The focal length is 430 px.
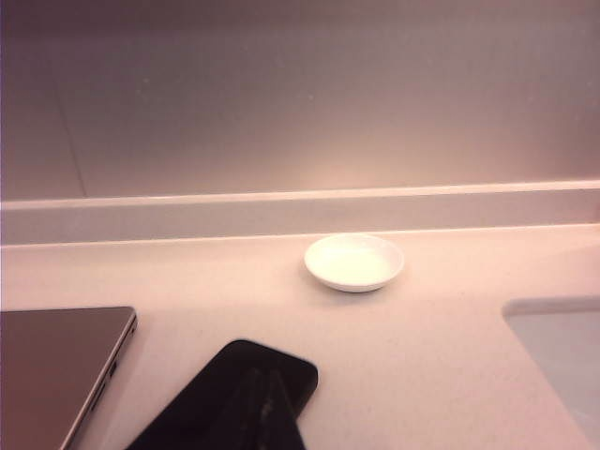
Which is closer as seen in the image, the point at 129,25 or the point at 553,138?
the point at 129,25

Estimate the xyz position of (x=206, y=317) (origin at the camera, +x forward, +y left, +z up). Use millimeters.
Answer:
(388, 90, -85)

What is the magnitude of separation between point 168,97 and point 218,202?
0.130 m

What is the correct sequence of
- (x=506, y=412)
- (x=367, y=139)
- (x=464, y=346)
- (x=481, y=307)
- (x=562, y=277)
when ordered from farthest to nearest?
(x=367, y=139), (x=562, y=277), (x=481, y=307), (x=464, y=346), (x=506, y=412)

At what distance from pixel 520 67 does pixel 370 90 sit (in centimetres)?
16.3

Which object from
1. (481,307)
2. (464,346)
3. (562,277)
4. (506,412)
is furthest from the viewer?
(562,277)

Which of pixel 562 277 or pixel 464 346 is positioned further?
pixel 562 277

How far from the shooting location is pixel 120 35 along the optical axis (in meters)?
0.440

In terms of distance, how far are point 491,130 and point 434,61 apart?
10.8 cm

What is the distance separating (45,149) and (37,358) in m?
0.274

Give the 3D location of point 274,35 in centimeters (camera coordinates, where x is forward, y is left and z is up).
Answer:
(44.4, 3.2, 19.6)

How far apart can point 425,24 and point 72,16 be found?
359 millimetres

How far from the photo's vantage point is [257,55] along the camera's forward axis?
45.3 cm

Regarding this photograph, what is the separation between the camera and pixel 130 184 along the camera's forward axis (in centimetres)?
51.2

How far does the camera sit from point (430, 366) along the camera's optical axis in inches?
12.93

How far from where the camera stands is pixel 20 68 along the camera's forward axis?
0.451 metres

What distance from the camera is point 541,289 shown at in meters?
0.417

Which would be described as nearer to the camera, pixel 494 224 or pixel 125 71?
pixel 125 71

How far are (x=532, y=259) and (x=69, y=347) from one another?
0.454 m

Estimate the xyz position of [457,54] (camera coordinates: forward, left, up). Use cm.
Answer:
(45.7, -16.2, 18.0)

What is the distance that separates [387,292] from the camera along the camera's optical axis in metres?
0.415

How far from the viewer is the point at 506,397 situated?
0.300 m

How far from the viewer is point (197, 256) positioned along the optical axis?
0.489 m
